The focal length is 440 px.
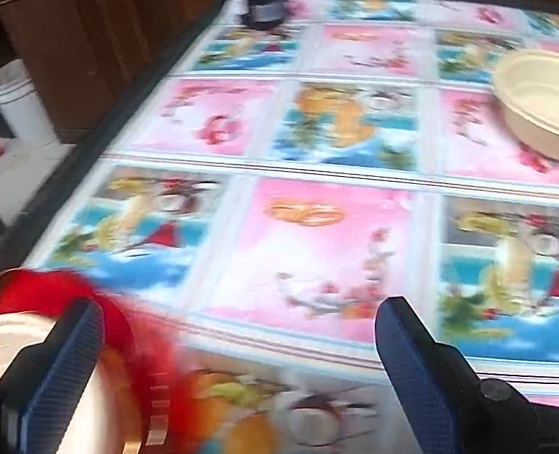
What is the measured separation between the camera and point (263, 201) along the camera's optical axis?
0.33m

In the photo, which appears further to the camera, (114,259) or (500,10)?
(500,10)

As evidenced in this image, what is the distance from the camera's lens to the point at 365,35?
1.623 feet

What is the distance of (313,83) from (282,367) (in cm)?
29.6

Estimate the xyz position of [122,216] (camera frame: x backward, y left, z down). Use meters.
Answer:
(-0.337, 0.126, -0.008)

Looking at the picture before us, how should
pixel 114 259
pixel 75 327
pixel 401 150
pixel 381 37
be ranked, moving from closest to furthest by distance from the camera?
1. pixel 75 327
2. pixel 114 259
3. pixel 401 150
4. pixel 381 37

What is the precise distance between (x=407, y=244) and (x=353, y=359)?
0.297ft

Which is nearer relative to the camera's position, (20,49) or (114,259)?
(114,259)

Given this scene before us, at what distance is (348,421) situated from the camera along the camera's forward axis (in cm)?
21.5

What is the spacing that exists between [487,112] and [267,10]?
31.5cm

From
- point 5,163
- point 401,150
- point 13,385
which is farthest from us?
point 5,163

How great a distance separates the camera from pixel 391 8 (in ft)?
1.77

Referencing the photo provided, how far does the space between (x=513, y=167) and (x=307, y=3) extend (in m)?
0.41

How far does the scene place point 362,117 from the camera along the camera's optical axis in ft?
1.26

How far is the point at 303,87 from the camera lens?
1.405 ft

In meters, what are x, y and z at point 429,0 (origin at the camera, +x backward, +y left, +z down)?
(-0.547, -0.227, -0.322)

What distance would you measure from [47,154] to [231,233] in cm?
172.8

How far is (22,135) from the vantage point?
1715mm

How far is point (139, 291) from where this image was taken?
287 mm

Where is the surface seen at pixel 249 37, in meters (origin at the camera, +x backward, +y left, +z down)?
(-0.530, 0.036, -0.246)

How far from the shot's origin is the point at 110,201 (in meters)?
0.35

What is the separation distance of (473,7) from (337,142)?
1.203 feet

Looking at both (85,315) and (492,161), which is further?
(492,161)
